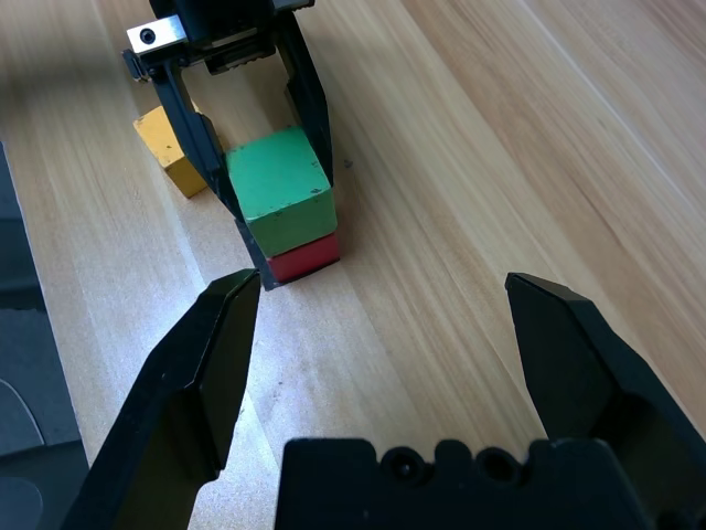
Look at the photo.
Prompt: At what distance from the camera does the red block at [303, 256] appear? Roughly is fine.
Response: 24 cm

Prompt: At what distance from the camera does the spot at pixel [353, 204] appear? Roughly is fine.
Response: 28 cm

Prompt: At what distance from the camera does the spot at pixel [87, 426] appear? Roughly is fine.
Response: 23 cm

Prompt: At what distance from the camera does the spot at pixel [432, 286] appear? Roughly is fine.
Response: 26 cm

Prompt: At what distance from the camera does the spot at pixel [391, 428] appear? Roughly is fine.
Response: 24 cm

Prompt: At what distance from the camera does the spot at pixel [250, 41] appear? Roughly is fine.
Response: 21 cm

